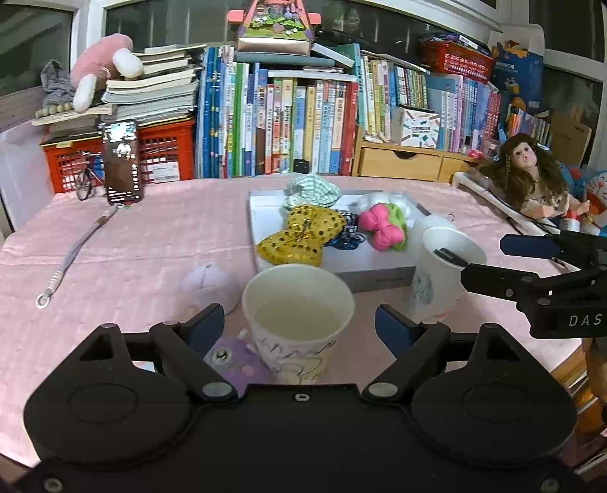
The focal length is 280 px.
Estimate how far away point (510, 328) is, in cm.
27.3
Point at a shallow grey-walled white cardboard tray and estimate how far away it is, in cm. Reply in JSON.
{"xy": [379, 273], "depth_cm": 30.7}
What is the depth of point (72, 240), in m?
0.35
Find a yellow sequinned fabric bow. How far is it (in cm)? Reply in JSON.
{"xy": [300, 235], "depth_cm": 34.6}
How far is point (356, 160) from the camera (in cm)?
64.7
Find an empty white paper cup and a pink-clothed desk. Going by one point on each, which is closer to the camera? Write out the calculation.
Empty white paper cup: pixel (300, 322), depth ≈ 21.3 cm
Pink-clothed desk: pixel (152, 258), depth ≈ 34.0 cm
Compare the depths: 21.3 < 34.0
Closer to the camera: empty white paper cup
